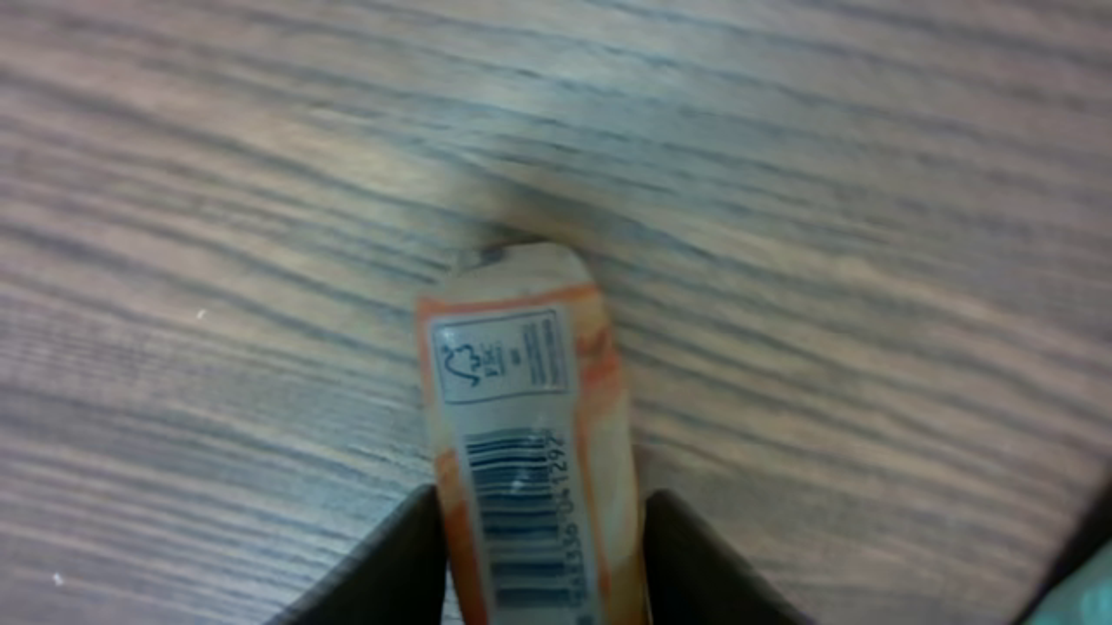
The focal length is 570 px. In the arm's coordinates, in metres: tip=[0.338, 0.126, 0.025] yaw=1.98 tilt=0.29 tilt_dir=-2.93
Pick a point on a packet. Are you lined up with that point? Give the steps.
Packet: at (527, 396)
Where the gripper would land: (549, 517)
Offset right in the picture ~ -0.004 m
Offset up in the picture ~ 0.027 m
Picture right, in the arm's axes = (cos(yaw), sin(yaw)) = (cos(1.98), sin(1.98)) = (-0.398, 0.917)
Picture up, in the arm's axes = (-sin(yaw), cos(yaw)) = (-0.917, -0.398)
Move = offset right * picture right + offset up * picture up = -0.004 * (-0.398, 0.917) + 0.027 * (-0.917, -0.398) = (-0.023, -0.014) m
Target = tip + move = (0.338, 0.126) + (-0.023, -0.014) = (0.315, 0.112) m
Distance to move = sqrt((-0.023)**2 + (-0.014)**2) = 0.027 m
Lined up (within 0.02 m)? 0.027 >= 0.02, so no
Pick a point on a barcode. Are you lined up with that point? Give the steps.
Barcode: at (515, 457)
Where the gripper would land: (549, 517)
Offset right in the picture ~ -0.005 m
Offset up in the picture ~ 0.019 m
Picture right, in the arm's axes = (cos(yaw), sin(yaw)) = (cos(1.98), sin(1.98)) = (-0.398, 0.917)
Picture up, in the arm's axes = (-sin(yaw), cos(yaw)) = (-0.917, -0.398)
Move = offset right * picture right + offset up * picture up = -0.005 * (-0.398, 0.917) + 0.019 * (-0.917, -0.398) = (-0.015, -0.012) m
Target = tip + move = (0.338, 0.126) + (-0.015, -0.012) = (0.323, 0.114) m
Distance to move = sqrt((-0.015)**2 + (-0.012)**2) = 0.019 m
Lined up (within 0.02 m)? 0.019 < 0.02, so yes
